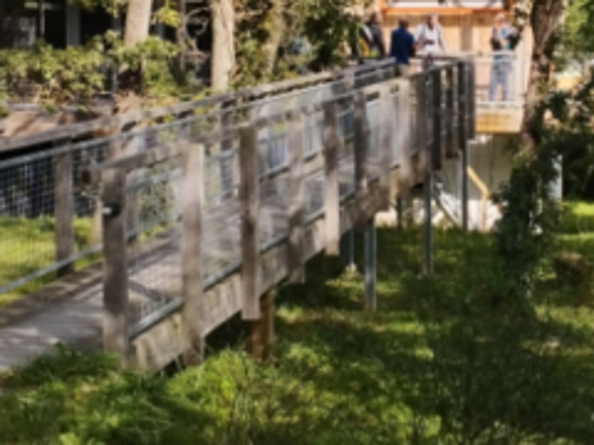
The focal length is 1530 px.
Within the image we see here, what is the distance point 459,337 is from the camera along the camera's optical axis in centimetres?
811

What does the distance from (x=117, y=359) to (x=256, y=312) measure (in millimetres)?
2005

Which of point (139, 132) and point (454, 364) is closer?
point (454, 364)

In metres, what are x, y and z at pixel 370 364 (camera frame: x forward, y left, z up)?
(12.96, -0.62, -1.19)

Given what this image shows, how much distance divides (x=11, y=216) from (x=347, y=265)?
9899 millimetres

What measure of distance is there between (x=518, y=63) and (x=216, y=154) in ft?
50.4

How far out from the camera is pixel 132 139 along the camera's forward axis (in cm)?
1093

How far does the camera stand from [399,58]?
2404 centimetres

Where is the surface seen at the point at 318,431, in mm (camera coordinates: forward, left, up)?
(8178, -118, -1092)

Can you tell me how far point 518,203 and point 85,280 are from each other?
6169 millimetres

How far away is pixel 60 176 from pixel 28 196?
464 mm

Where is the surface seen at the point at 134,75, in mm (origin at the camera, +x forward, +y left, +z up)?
(16225, 1692, 1553)

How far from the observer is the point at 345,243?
63.1ft

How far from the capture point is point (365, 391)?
11.8 m

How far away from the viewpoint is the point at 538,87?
17825 millimetres

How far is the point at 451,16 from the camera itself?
29.7m

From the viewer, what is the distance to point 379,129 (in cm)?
1436

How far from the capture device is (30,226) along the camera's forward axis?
32.2 feet

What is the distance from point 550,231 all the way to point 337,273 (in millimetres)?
3613
